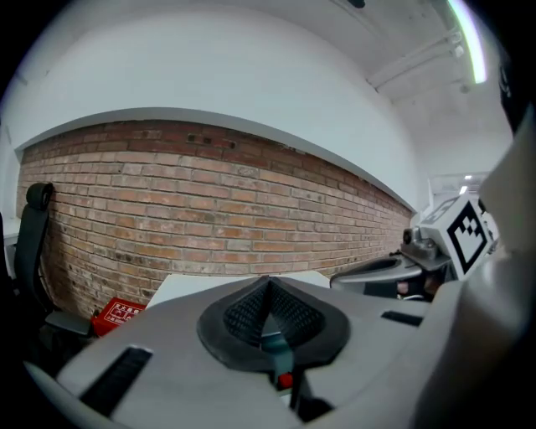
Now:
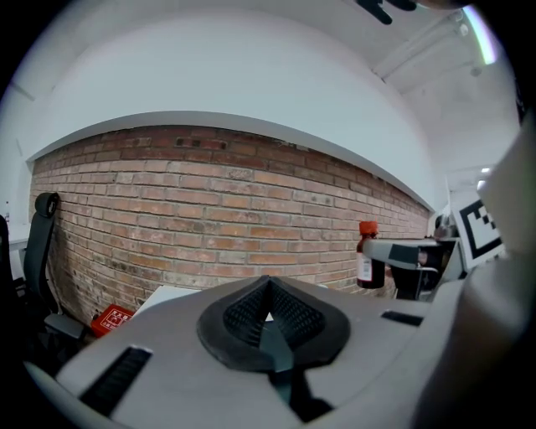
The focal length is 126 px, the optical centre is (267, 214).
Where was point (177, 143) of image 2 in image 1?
[189, 139]
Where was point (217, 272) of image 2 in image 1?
[224, 259]
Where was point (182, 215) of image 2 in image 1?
[193, 207]
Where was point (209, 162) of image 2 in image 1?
[220, 159]
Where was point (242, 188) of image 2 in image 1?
[249, 185]
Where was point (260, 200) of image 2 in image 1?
[264, 195]
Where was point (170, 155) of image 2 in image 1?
[181, 150]
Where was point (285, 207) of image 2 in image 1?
[284, 202]
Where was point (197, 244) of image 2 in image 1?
[207, 233]
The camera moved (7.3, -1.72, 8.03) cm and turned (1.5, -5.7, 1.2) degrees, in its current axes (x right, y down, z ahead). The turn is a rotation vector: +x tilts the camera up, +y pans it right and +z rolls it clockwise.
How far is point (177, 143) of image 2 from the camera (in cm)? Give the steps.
In image 1: (189, 139)
Lens distortion: too large to triangulate
Depth: about 43.4 cm
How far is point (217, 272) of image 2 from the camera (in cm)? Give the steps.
In image 1: (224, 259)
Lens distortion: too large to triangulate
Depth: about 48.4 cm
